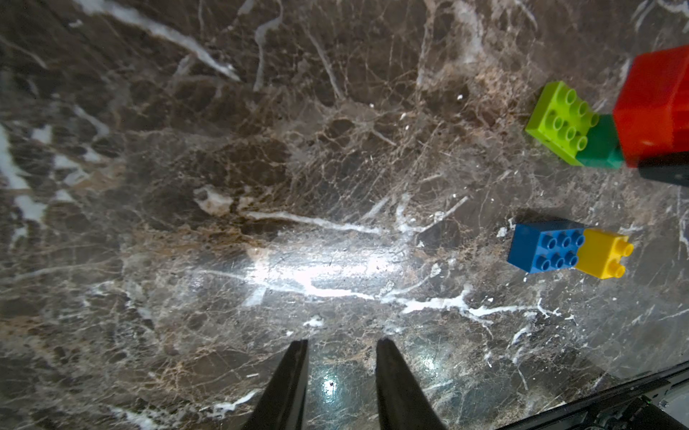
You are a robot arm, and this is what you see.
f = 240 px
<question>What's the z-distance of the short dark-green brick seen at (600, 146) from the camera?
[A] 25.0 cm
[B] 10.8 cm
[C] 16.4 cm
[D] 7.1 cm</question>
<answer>C</answer>
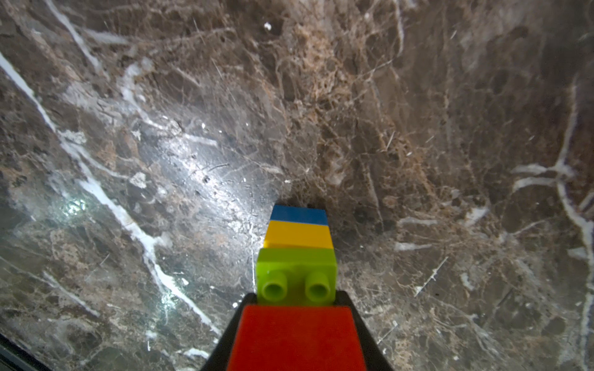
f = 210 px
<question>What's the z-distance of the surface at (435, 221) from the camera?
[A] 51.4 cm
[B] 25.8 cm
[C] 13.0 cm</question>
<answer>C</answer>
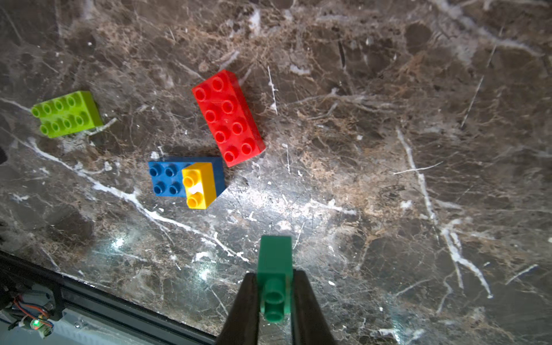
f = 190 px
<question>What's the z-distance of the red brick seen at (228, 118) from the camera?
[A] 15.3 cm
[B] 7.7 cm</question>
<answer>A</answer>
